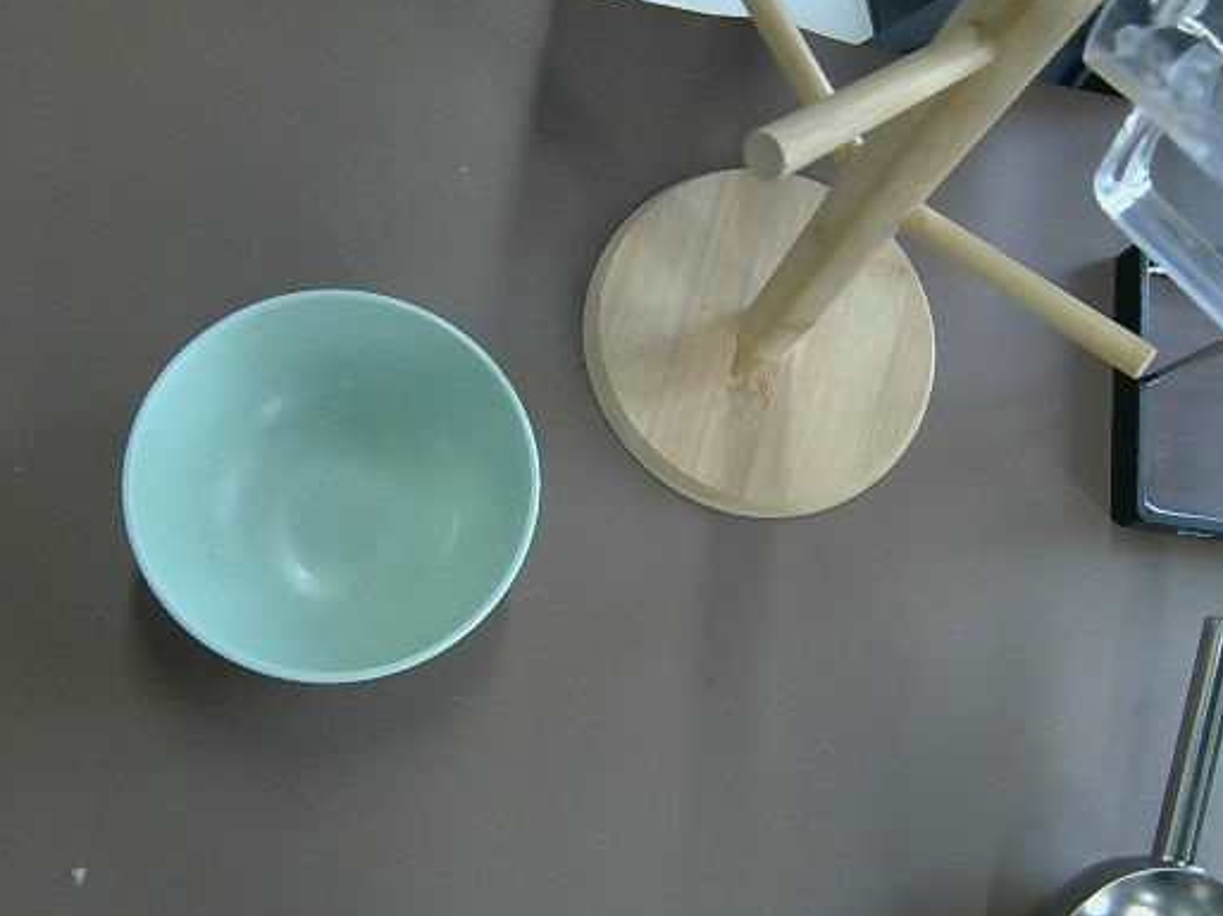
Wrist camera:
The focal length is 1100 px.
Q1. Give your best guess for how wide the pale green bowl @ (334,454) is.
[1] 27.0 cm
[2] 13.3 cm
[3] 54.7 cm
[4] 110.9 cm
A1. 2

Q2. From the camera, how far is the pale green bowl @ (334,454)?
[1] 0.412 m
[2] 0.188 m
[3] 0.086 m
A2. 1

